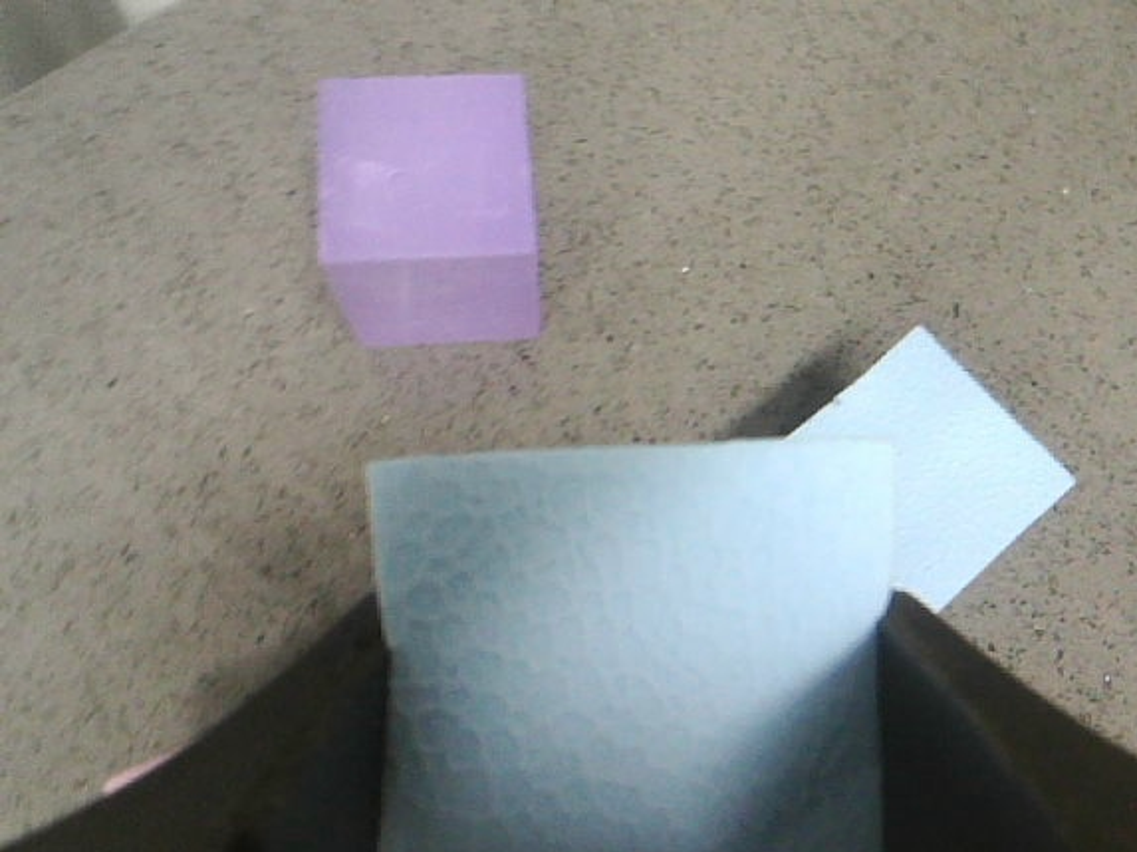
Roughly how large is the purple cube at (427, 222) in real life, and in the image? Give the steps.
True size ≈ 8.1 cm
Edges: (420, 77), (433, 343)
Apparent size = √((433 − 420)² + (343 − 77)²) = 266 px
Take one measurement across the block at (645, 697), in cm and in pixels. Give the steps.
True size ≈ 5.1 cm
Edges: (391, 701), (873, 695)
Apparent size = √((873 − 391)² + (701 − 695)²) = 482 px
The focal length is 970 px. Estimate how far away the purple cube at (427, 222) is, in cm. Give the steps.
Distance = focal length × true size / apparent size = 970 × 8.1 / 266 = 29.5 cm
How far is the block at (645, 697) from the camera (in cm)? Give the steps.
Distance = focal length × true size / apparent size = 970 × 5.1 / 482 = 10.3 cm
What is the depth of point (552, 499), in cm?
10.0
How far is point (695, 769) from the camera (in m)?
0.101
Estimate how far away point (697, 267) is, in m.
0.343
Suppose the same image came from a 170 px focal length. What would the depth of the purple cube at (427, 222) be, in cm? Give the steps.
Distance = focal length × true size / apparent size = 170 × 8.1 / 266 = 5.2 cm
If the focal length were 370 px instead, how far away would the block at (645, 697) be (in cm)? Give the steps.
Distance = focal length × true size / apparent size = 370 × 5.1 / 482 = 3.9 cm
